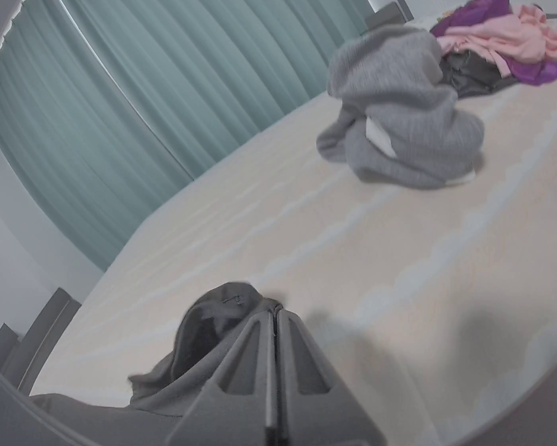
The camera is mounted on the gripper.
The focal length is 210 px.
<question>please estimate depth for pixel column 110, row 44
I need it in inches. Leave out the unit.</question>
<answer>32.3</answer>
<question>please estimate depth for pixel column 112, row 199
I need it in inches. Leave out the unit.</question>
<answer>59.1</answer>
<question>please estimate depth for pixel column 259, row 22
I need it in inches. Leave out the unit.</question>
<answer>36.3</answer>
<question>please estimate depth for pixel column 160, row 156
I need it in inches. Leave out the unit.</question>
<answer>52.4</answer>
